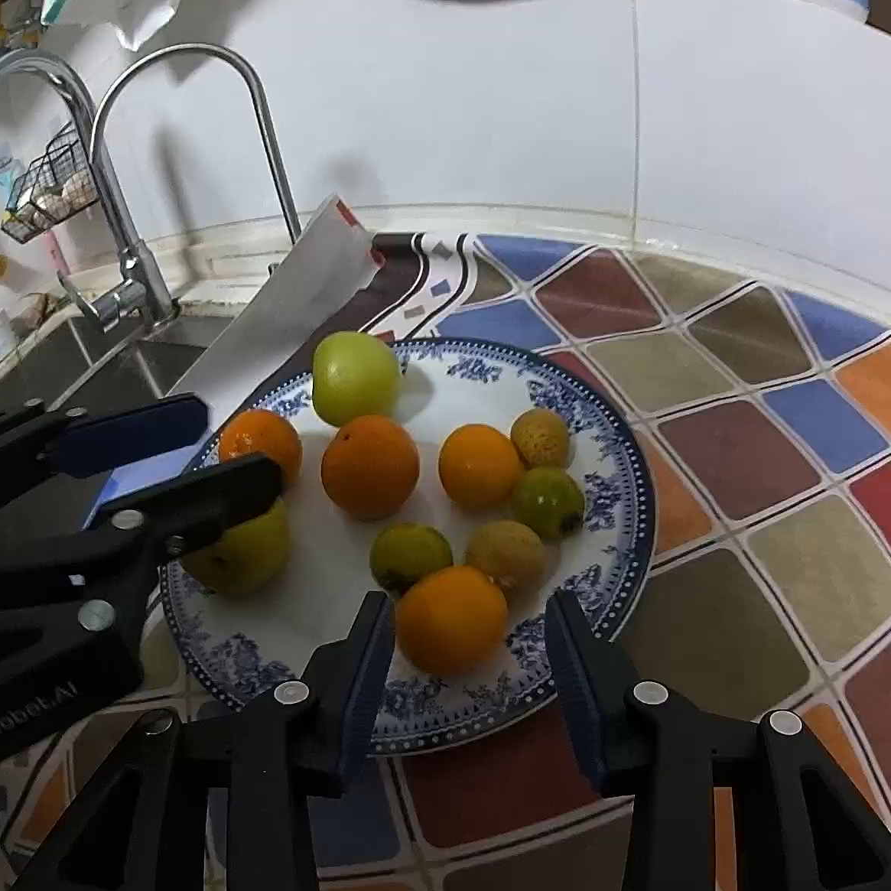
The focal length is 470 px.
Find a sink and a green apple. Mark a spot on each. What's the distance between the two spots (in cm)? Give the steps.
Sink: pixel (104, 364), depth ≈ 41.5 cm
Green apple: pixel (356, 379), depth ≈ 21.2 cm
Gap across the image ≈ 38.0 cm
Depth gap = 41.5 - 21.2 = 20.3 cm
Distance = sqrt(gap across the image^2 + depth gap^2) = sqrt(38.0^2 + 20.3^2) = 43.1 cm
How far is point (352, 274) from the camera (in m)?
0.34
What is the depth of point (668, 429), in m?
0.22
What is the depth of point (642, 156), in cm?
24.2
